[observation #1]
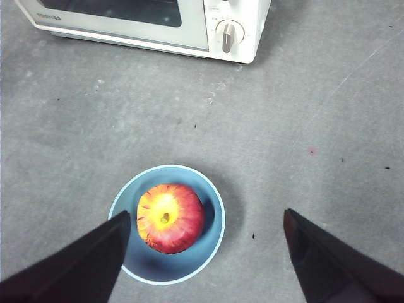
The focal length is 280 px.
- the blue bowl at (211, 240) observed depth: 303 millimeters.
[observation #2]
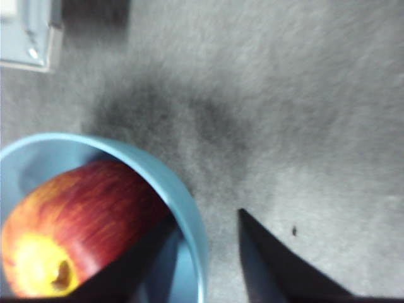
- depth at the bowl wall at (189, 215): 114 millimeters.
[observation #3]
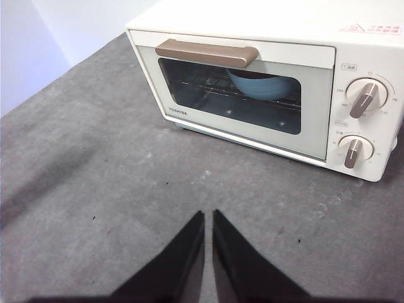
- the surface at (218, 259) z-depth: 99 millimeters.
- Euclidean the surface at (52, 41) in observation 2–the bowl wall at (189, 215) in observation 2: 98 millimeters.
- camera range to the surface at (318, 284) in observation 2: 70 millimeters.
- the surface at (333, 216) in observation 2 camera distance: 144 millimeters.
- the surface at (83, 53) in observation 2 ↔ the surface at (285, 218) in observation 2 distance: 147 millimeters.
